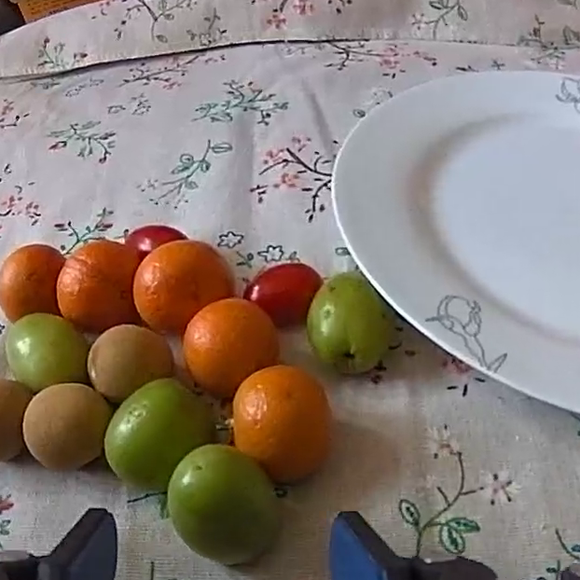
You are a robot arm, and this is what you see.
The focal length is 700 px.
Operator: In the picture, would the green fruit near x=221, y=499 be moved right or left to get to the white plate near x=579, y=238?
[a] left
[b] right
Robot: b
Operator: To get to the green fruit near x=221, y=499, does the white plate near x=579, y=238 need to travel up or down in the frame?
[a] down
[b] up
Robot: a
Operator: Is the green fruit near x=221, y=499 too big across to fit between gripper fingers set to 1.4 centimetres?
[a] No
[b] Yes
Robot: b
